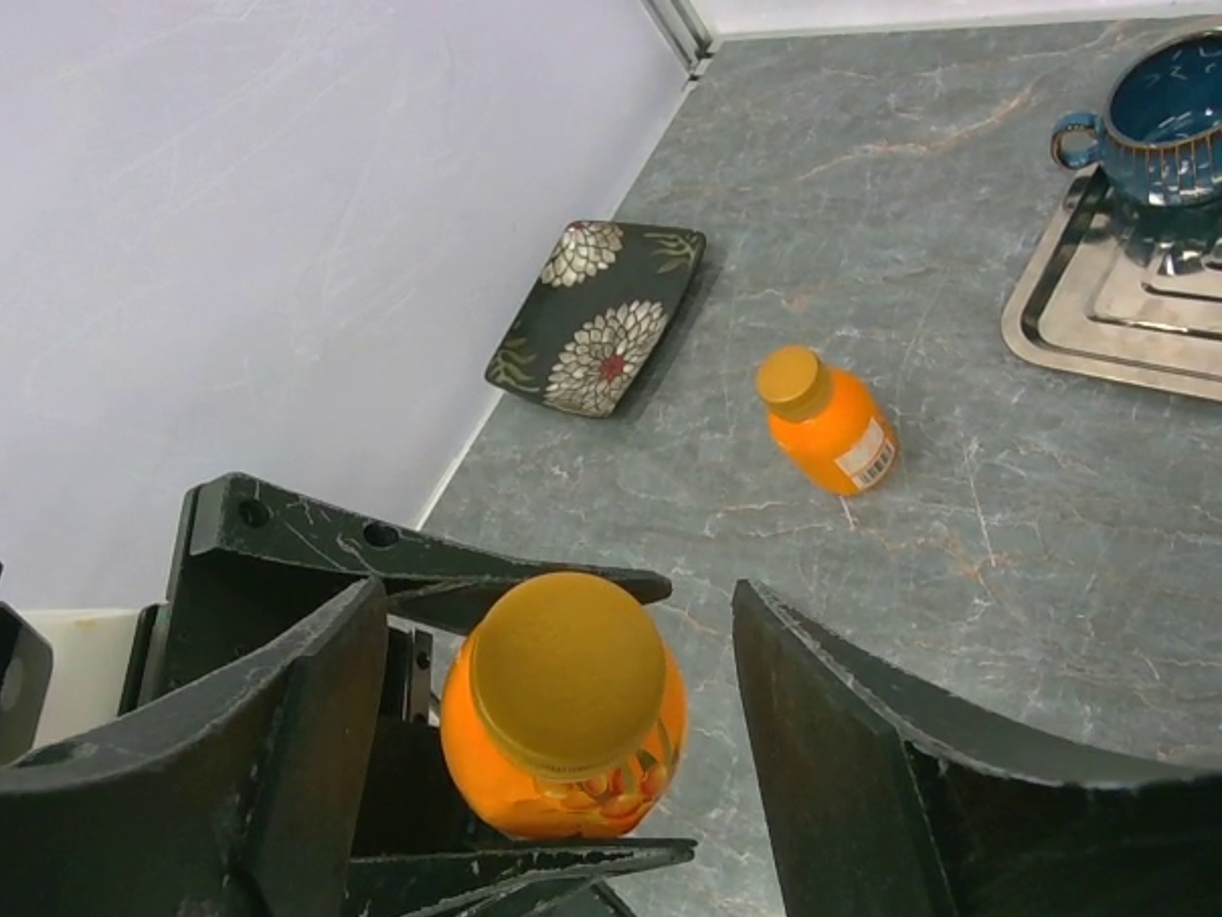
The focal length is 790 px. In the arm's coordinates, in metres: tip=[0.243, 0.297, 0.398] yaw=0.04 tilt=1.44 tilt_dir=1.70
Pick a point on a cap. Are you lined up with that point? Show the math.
Cap: pixel (567, 652)
Spot straight below the gripper: (610, 624)
Error right in the image: about -0.008 m
Error up in the image: about -0.006 m
Image right, in the arm's axes = (cos(yaw), sin(yaw)) = (cos(0.04), sin(0.04)) = (0.999, 0.040)
Image up, in the arm's axes = (-sin(yaw), cos(yaw)) = (-0.040, 0.999)
Move = error right * image right + error up * image up = -0.008 * (0.999, 0.040) + (-0.006) * (-0.040, 0.999) = (-0.008, -0.006) m
Target = tip + move = (0.243, 0.297) + (-0.008, -0.006) = (0.235, 0.291) m
Distance to move = sqrt((-0.008)^2 + (-0.006)^2) = 0.010 m
Lined up (within 0.02 m)? 0.010 < 0.02, so yes
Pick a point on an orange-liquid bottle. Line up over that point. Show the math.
Orange-liquid bottle: pixel (563, 707)
Spot straight below the gripper: (610, 624)
Error right in the image: about -0.011 m
Error up in the image: about -0.016 m
Image right, in the arm's axes = (cos(yaw), sin(yaw)) = (cos(0.04), sin(0.04)) = (0.999, 0.040)
Image up, in the arm's axes = (-sin(yaw), cos(yaw)) = (-0.040, 0.999)
Move = error right * image right + error up * image up = -0.011 * (0.999, 0.040) + (-0.016) * (-0.040, 0.999) = (-0.010, -0.016) m
Target = tip + move = (0.243, 0.297) + (-0.010, -0.016) = (0.233, 0.281) m
Distance to move = sqrt((-0.010)^2 + (-0.016)^2) = 0.019 m
Already lined up (within 0.02 m)? 0.019 < 0.02, so yes
